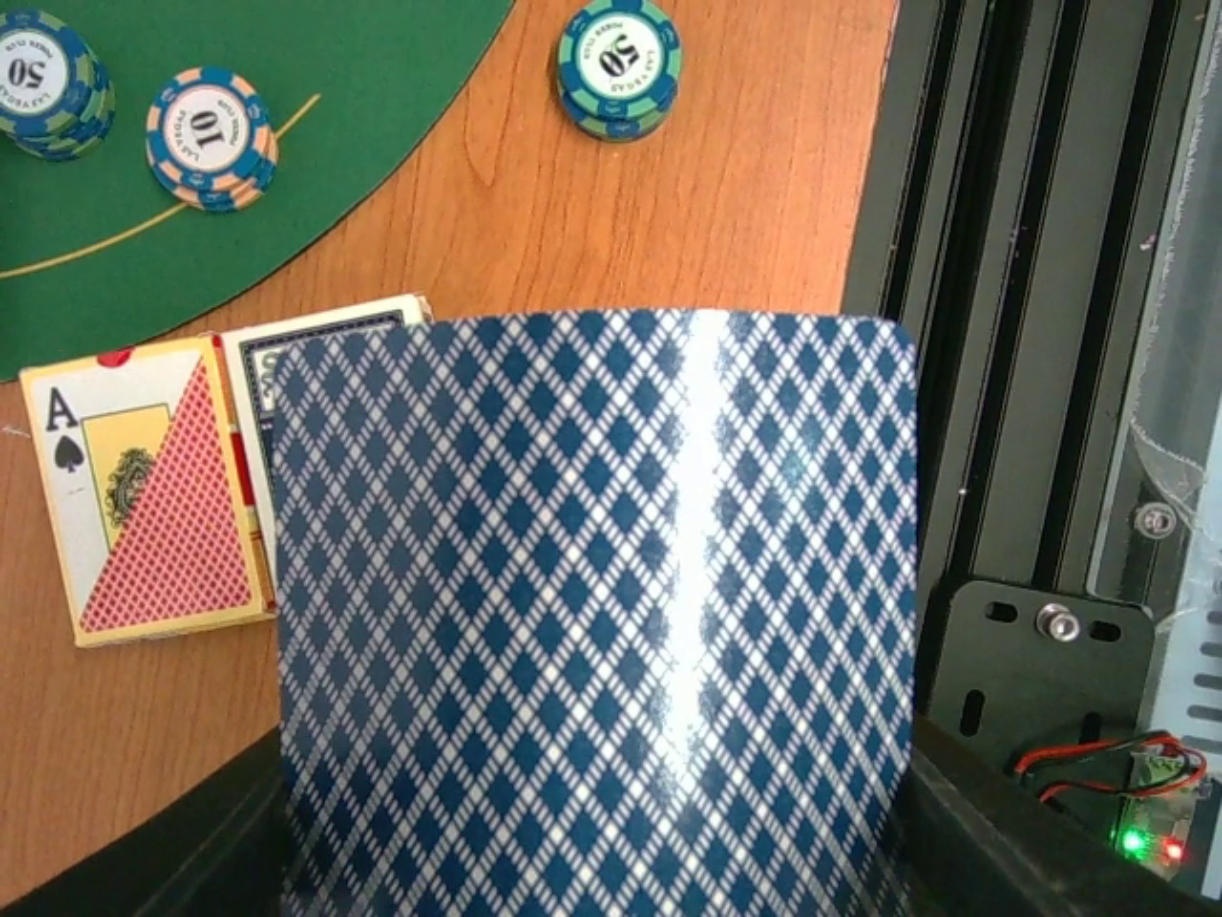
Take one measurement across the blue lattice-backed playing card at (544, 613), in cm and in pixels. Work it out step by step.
Actual size ≈ 6.1 cm
Edge pixels: (281, 613), (911, 613)
Apparent size = 911 − 281 = 630 px
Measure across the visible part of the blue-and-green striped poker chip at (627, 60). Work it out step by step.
Actual size ≈ 4.0 cm
Edge pixels: (558, 60), (680, 60)
Apparent size = 680 − 558 = 122 px
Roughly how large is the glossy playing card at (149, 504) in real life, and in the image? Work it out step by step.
Actual size ≈ 9.0 cm
Edge pixels: (118, 354), (176, 631)
Apparent size = √((176 − 118)² + (631 − 354)²) = 283 px
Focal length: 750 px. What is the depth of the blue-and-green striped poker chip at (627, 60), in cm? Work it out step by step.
Distance from the camera = focal length × actual size / apparent size = 750 × 4.0 / 122 = 24.6 cm
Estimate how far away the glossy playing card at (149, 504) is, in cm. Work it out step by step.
Distance from the camera = focal length × actual size / apparent size = 750 × 9.0 / 283 = 23.9 cm
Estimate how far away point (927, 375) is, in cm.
26.2
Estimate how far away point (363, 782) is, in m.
0.064
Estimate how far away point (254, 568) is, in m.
0.239
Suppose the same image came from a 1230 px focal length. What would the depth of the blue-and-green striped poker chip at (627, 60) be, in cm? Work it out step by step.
Distance from the camera = focal length × actual size / apparent size = 1230 × 4.0 / 122 = 40.3 cm
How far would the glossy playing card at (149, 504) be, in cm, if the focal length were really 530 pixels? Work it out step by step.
Distance from the camera = focal length × actual size / apparent size = 530 × 9.0 / 283 = 16.9 cm
